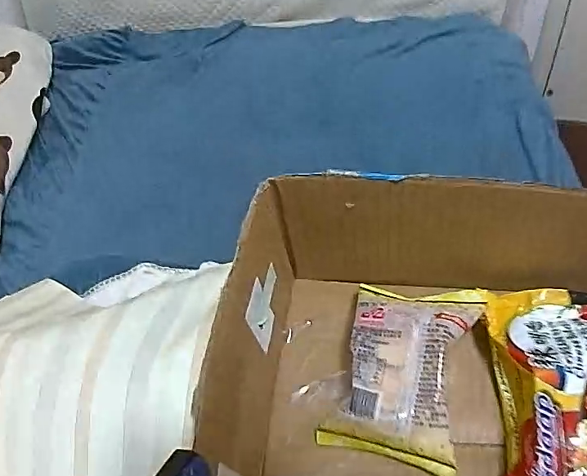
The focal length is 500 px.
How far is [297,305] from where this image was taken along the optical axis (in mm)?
360

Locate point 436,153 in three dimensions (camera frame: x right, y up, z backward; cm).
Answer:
(27.3, 17.0, -93.7)

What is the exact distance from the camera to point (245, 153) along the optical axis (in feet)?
3.370

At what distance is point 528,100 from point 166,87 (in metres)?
0.880

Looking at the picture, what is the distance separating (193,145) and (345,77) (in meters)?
0.394

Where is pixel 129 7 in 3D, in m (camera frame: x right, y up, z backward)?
(-0.537, 0.719, -1.389)

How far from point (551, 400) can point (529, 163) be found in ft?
2.412

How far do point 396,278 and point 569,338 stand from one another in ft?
0.424

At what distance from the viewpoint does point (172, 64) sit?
129.9cm

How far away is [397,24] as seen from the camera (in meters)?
1.309

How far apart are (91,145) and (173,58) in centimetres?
36.7

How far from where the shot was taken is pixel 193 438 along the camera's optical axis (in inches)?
8.35

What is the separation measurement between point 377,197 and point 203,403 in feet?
0.521

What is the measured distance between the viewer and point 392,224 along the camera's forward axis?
317 millimetres

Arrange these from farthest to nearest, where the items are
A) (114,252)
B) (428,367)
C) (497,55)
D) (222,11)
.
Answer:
(222,11)
(497,55)
(114,252)
(428,367)

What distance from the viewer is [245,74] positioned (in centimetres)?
122.0

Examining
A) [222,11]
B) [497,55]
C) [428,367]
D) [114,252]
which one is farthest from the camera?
[222,11]

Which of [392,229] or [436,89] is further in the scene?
[436,89]

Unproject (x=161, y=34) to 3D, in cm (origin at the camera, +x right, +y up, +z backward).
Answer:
(-42.0, 61.7, -139.9)

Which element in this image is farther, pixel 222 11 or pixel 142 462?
pixel 222 11

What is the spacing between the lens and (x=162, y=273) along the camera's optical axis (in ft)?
1.770

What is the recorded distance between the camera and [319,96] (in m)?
1.122
